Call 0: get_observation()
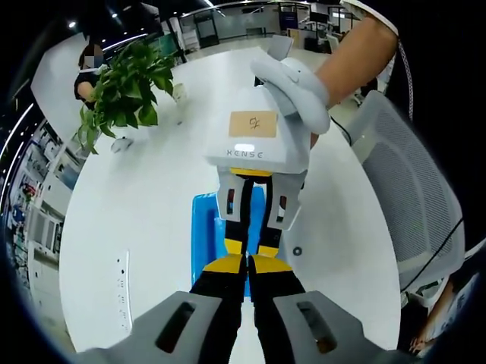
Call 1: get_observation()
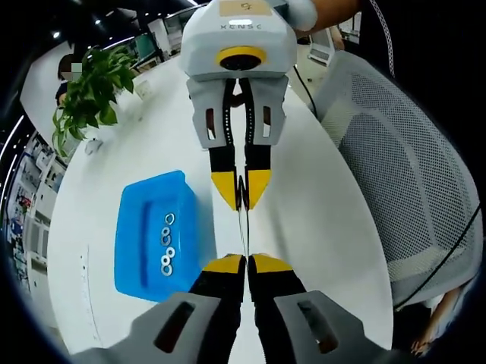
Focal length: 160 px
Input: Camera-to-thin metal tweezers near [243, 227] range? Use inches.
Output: About 8.1 inches from the camera.
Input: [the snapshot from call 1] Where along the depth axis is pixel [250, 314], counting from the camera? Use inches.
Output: About 5.7 inches from the camera.
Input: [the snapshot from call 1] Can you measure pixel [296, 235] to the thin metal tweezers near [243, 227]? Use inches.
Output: It's about 2.8 inches.
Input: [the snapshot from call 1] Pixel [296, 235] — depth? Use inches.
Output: Roughly 7.5 inches.
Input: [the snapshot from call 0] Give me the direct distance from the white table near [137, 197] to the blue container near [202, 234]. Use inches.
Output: It's about 9.6 inches.
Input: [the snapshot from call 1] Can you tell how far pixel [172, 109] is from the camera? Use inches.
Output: 16.2 inches, roughly.
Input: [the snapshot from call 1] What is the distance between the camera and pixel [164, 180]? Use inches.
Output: Depth: 8.1 inches.
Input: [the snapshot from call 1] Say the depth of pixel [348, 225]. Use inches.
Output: Looks like 7.1 inches.
